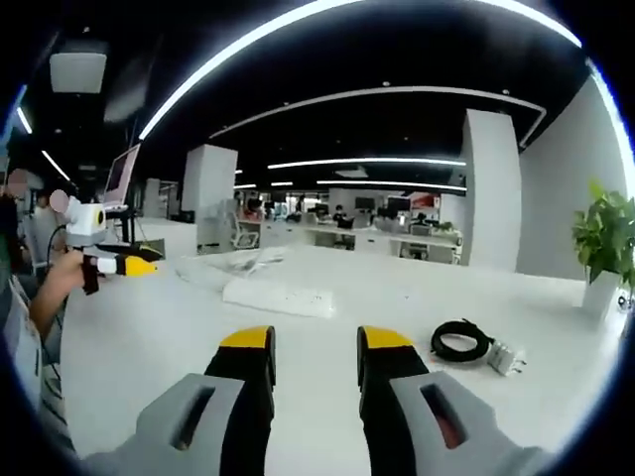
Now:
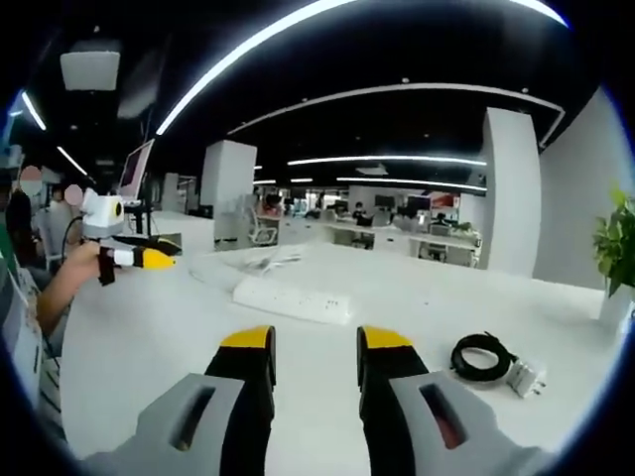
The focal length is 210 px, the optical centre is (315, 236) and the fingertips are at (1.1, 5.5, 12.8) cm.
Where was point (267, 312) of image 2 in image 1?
[256, 310]
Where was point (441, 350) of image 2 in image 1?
[421, 338]
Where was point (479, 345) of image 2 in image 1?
[458, 331]
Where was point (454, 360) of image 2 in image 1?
[434, 344]
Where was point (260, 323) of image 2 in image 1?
[259, 324]
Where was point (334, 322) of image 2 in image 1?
[319, 315]
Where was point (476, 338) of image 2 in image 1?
[455, 325]
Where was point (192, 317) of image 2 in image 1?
[185, 317]
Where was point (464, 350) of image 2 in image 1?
[443, 336]
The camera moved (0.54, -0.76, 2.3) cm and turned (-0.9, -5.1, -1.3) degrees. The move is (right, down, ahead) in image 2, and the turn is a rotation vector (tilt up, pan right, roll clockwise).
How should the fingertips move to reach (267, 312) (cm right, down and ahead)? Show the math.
Same point in image 1: (256, 310)
Lens distortion: small
Corrected for the turn = (256, 310) rotated by (0.9, 5.1, 1.3) degrees = (274, 304)
Disparity in y = 304 − 312 = -8 px, too small to triangulate
Depth ≈ 34.1 cm
Right of the camera ≈ -8.4 cm
Down from the camera ≈ 13.3 cm
Offset = (right, down, depth) − fingertips = (-8.4, 13.3, 34.1) − (1.1, 5.5, 12.8) = (-9.5, 7.8, 21.3) cm
Between the fingers? no
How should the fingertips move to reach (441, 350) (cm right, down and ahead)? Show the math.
Same point in image 1: (421, 338)
Lens distortion: too large to triangulate
Depth ≈ 23.8 cm
Right of the camera ≈ 18.8 cm
Down from the camera ≈ 17.1 cm
Offset = (right, down, depth) − fingertips = (18.8, 17.1, 23.8) − (1.1, 5.5, 12.8) = (17.7, 11.6, 11.0) cm
Between the fingers? no
